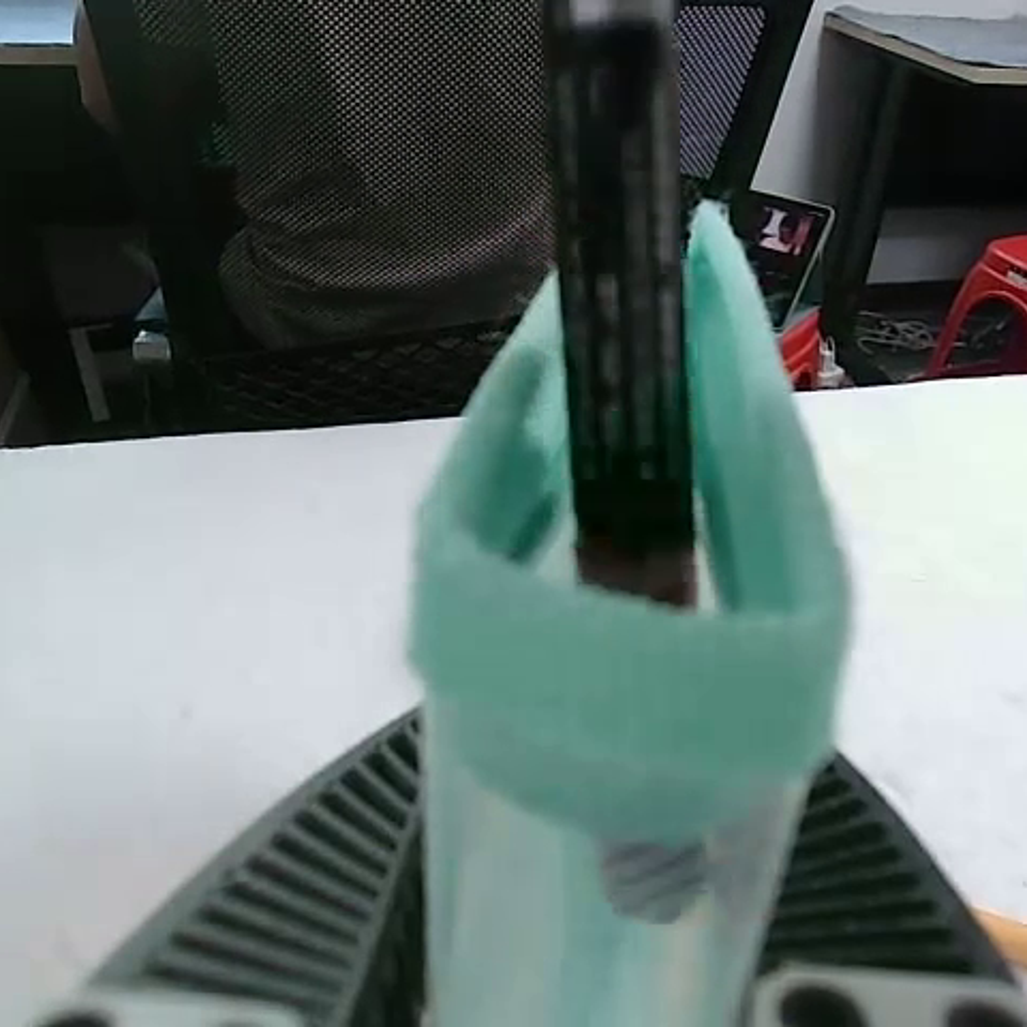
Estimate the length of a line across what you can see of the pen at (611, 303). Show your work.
Actual size ≈ 1.0 cm
Edges: (562, 305), (682, 301)
Size in the image = √((682 - 562)² + (305 - 301)²) = 120 px
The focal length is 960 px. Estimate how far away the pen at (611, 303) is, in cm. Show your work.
Depth = focal length · actual size / size in the image = 960 · 1.0 / 120 = 8.0 cm
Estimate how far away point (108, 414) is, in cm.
171.5
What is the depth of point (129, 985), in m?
0.083
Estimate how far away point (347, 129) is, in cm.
84.5
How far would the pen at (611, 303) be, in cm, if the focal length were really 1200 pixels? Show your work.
Depth = focal length · actual size / size in the image = 1200 · 1.0 / 120 = 10.0 cm
